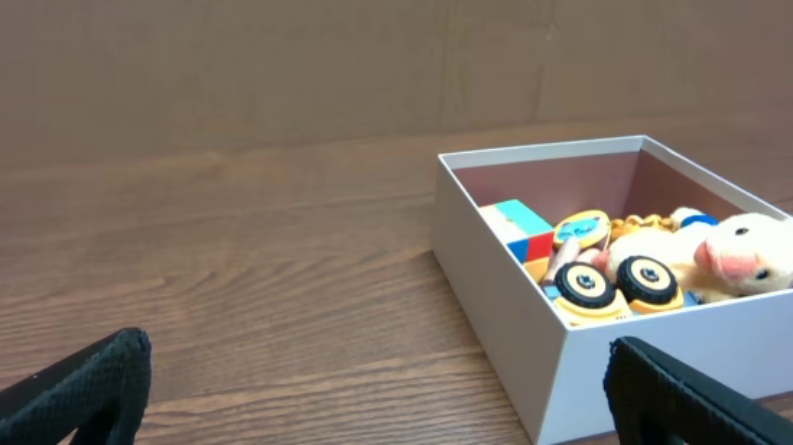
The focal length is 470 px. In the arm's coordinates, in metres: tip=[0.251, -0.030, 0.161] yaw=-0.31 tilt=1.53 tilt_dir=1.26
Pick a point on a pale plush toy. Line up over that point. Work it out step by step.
Pale plush toy: at (737, 257)
Going straight down, the gripper lands: below the image
Offset right in the image ≈ 0.207 m
Offset up in the image ≈ 0.148 m
Image right, in the arm's axes = (cos(yaw), sin(yaw)) = (cos(-0.31), sin(-0.31)) = (0.952, -0.305)
Image up, in the arm's axes = (-sin(yaw), cos(yaw)) = (0.305, 0.952)
Move = offset right × image right + offset up × image up = 0.207 × (0.952, -0.305) + 0.148 × (0.305, 0.952) = (0.242, 0.078) m
Goal = tip + move = (0.251, -0.030) + (0.242, 0.078) = (0.493, 0.048) m
Length of the move = √(0.242² + 0.078²) = 0.254 m
Already lined up (within 0.02 m)? 0.254 ≥ 0.02, so no
